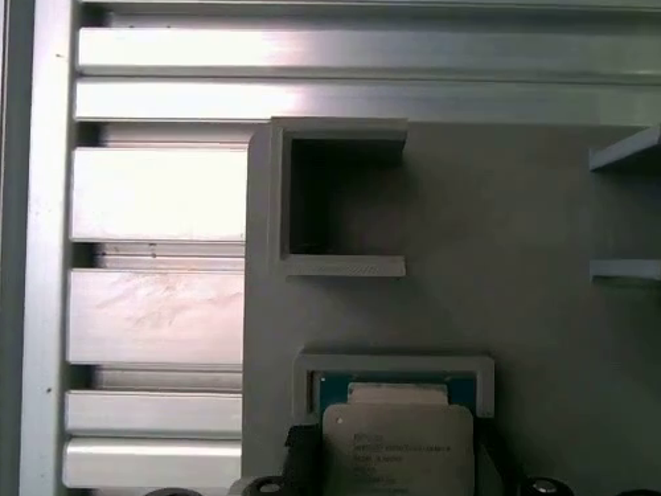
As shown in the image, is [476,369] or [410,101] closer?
[476,369]

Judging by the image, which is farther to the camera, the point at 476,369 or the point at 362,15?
the point at 362,15

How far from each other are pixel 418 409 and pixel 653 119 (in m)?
0.12

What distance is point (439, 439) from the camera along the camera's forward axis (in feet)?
0.48

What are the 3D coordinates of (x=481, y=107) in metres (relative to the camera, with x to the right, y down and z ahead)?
(0.050, -0.046, 0.169)

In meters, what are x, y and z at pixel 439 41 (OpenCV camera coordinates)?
(0.036, -0.068, 0.170)

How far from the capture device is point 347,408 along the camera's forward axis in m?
0.15

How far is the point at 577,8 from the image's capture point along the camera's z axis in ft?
0.55

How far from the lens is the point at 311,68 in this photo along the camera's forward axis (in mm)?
173

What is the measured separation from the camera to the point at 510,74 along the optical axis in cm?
16.9

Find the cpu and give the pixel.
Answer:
(395,470)

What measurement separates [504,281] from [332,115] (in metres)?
0.08

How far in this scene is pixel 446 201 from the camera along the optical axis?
0.534ft

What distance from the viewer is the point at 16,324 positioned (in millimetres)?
179

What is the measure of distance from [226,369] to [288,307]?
0.03 metres

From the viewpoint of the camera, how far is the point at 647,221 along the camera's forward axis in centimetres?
15.8

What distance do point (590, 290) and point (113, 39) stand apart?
176 mm

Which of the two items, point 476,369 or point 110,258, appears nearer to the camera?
point 476,369
